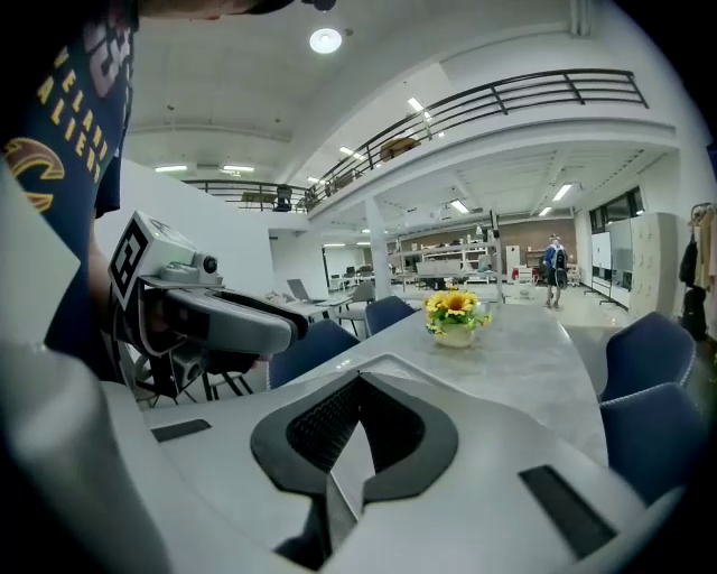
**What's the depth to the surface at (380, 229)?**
about 316.5 centimetres

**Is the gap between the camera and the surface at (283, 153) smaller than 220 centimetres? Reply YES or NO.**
NO

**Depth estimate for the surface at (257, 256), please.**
about 259.6 centimetres

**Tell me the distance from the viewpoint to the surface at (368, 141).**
about 291.4 centimetres

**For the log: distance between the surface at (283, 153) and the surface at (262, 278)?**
about 511.3 centimetres

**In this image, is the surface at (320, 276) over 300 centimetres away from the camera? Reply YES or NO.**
YES

